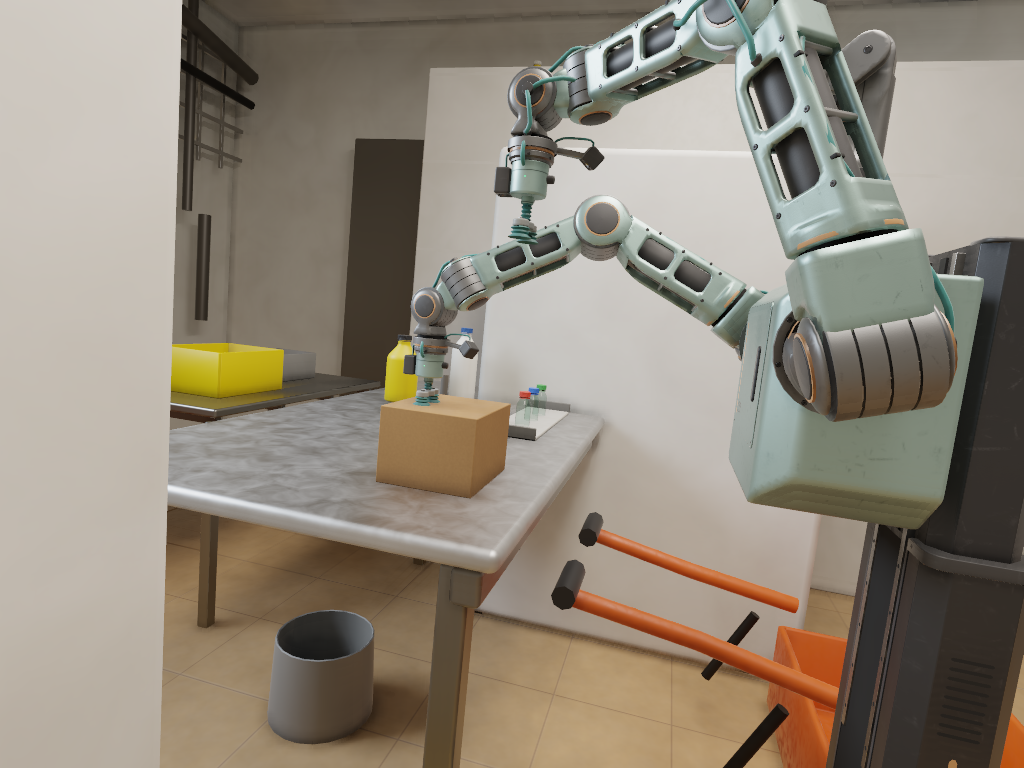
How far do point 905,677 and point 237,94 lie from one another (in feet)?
15.20

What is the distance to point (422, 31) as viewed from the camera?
388.6cm

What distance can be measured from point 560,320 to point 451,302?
1.04 m

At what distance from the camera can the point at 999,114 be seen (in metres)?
2.41

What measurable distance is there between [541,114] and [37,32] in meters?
0.53

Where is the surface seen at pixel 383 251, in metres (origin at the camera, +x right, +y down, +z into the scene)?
(-0.857, -0.884, 3.932)

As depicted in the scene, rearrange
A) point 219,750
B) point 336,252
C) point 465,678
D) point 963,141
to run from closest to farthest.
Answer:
point 465,678, point 219,750, point 963,141, point 336,252

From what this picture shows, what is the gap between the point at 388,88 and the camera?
13.063 ft

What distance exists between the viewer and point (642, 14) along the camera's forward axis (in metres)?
3.52

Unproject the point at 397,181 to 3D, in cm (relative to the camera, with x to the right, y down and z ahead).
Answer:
(-75.1, -132.8, 386.3)

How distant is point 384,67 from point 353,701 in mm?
3861

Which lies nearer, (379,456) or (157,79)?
(157,79)

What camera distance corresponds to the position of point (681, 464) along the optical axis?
1983 mm

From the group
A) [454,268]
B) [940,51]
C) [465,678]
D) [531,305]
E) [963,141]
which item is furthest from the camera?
[940,51]

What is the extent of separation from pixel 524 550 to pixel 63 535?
1746 millimetres

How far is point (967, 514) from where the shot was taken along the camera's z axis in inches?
25.23

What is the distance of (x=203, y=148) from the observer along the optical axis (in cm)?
406.7

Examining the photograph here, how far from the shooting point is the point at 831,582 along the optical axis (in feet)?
8.96

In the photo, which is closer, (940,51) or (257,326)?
(940,51)

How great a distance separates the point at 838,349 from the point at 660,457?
1560 mm

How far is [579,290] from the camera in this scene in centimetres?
202.2

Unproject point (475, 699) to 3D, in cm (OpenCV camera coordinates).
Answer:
(-10.8, 93.3, 174.2)

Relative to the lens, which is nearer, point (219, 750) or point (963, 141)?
point (219, 750)
